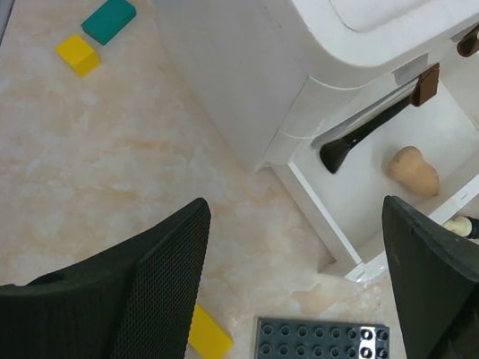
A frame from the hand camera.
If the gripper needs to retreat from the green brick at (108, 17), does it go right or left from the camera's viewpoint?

right

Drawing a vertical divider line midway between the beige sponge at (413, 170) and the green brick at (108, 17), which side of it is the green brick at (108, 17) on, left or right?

left

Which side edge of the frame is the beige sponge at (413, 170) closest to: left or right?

right

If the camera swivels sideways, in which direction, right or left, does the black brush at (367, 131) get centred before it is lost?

right

